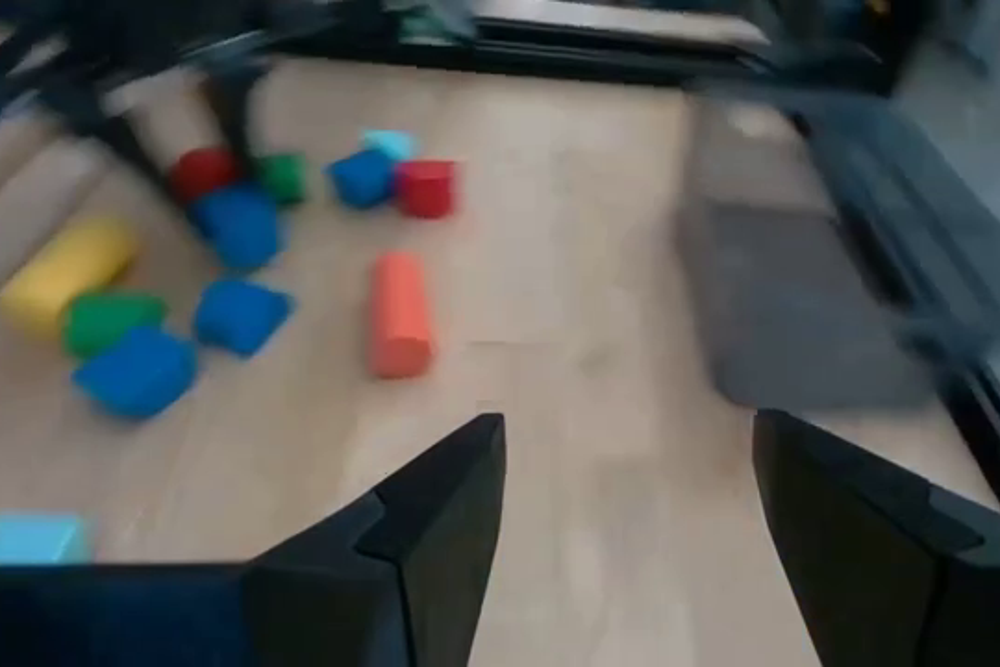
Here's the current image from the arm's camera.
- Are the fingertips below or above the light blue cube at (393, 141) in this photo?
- Below.
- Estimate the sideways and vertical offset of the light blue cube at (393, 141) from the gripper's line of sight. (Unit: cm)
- Left: 12.2 cm and up: 3.8 cm.
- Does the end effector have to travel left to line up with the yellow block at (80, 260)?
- Yes.
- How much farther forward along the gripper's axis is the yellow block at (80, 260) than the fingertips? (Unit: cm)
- 18.5 cm.
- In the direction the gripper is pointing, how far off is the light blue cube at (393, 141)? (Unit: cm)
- 29.9 cm.
